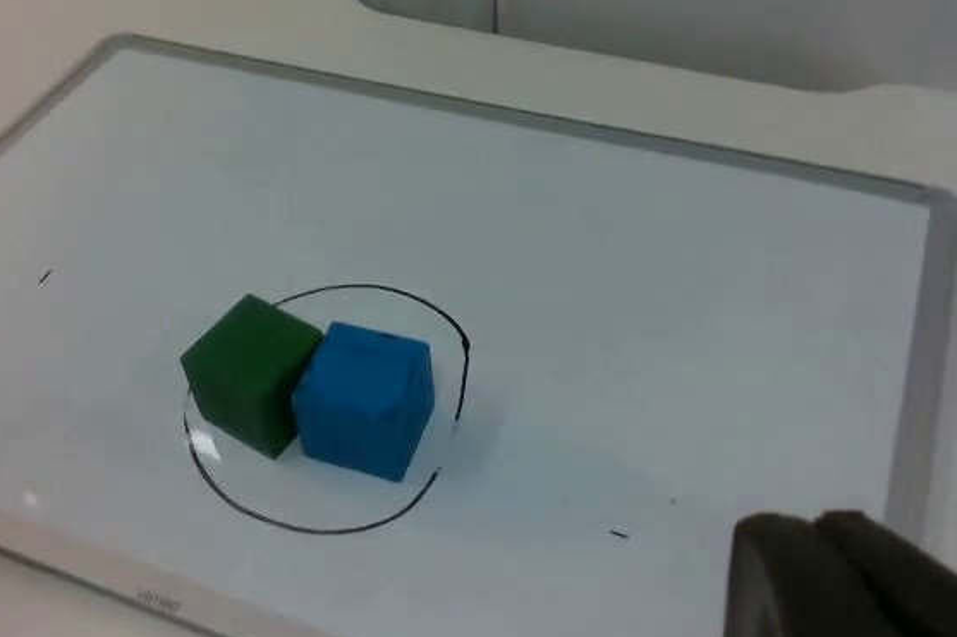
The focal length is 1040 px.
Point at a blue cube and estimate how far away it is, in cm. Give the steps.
Pixel: (363, 395)
Opposite edges: (344, 465), (381, 333)
Size in the image = √((381 - 344)² + (465 - 333)²) = 137 px
True size ≈ 6.5 cm
Depth = focal length · true size / size in the image = 1040 · 6.5 / 137 = 49.3 cm
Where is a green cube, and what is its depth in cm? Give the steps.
Pixel: (244, 368)
Opposite edges: (221, 428), (283, 311)
Size in the image = √((283 - 221)² + (428 - 311)²) = 132 px
True size ≈ 6.4 cm
Depth = focal length · true size / size in the image = 1040 · 6.4 / 132 = 50.4 cm
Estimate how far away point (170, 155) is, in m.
0.679
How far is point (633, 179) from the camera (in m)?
0.628
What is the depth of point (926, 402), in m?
0.502
